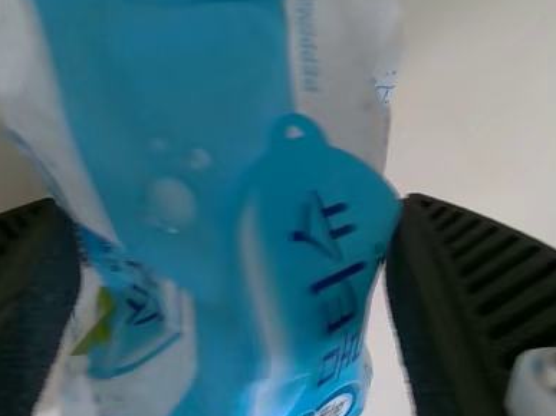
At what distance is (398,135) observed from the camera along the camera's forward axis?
185 mm

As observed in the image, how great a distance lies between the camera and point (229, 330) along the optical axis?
105 mm

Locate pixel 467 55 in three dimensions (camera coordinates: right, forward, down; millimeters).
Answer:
(65, 188, -52)

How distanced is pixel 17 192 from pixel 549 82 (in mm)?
194

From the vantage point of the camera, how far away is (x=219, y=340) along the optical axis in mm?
106

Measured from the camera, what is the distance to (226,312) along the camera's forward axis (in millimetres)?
105

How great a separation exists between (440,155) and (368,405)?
0.11m

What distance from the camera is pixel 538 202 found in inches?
9.68

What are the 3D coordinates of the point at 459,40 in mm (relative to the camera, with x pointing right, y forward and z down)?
(60, 183, -56)

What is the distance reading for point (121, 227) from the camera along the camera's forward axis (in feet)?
0.33

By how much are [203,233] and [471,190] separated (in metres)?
0.15

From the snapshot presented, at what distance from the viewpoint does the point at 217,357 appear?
0.11 metres

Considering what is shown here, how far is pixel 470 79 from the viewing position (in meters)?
0.19

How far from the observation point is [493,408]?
0.07 meters

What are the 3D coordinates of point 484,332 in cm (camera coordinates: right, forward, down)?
(3.0, 8.4, 1.8)

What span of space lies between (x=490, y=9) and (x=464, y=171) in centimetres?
5.9
